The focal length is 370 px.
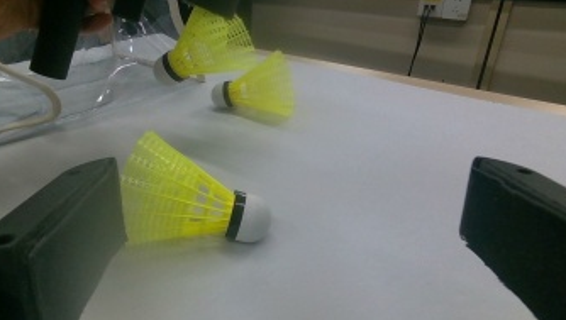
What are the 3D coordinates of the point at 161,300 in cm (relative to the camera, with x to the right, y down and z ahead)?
(-5.8, 6.7, 17.5)

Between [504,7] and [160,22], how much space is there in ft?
4.193

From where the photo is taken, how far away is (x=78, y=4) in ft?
0.784

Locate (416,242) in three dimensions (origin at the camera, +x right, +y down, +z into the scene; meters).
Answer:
(0.075, 0.047, 0.215)

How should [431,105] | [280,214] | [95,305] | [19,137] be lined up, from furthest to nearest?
[431,105] → [19,137] → [280,214] → [95,305]

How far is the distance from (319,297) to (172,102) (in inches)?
11.12

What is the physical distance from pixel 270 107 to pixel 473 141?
181 mm

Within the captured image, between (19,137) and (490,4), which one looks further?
(490,4)

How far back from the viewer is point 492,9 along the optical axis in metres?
1.289

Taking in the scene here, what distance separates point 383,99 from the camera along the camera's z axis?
1.332 ft

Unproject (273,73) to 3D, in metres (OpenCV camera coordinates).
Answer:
(-0.009, -0.083, 0.353)

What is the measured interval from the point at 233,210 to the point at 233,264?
29 mm

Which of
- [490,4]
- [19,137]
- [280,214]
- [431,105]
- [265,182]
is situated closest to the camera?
[280,214]

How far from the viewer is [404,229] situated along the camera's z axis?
225 millimetres

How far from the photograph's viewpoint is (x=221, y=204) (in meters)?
0.197

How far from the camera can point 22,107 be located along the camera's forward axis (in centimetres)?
36.2

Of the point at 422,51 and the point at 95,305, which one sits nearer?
the point at 95,305

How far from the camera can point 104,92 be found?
1.362 feet

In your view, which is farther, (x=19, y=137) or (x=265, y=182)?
(x=19, y=137)

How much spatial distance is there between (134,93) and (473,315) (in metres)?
0.377

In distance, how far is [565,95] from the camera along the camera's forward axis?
128.9cm

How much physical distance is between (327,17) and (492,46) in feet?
2.149

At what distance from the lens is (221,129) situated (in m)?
0.336
